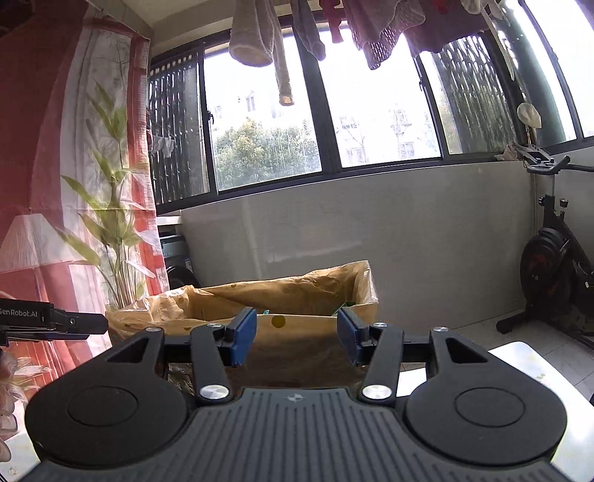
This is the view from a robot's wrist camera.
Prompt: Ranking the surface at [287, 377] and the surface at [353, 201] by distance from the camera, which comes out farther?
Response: The surface at [353, 201] is the farther one.

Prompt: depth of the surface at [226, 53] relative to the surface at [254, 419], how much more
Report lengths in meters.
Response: The surface at [226, 53] is farther by 1.50 meters.

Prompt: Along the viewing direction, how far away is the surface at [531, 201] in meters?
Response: That's 1.29 meters.

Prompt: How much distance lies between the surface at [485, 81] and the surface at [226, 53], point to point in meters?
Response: approx 1.91 meters

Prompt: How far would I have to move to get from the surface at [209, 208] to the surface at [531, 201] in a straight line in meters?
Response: That's roughly 2.03 meters.

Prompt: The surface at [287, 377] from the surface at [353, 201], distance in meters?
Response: Close to 1.33 meters.

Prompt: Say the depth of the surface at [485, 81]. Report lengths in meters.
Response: 1.44 meters.

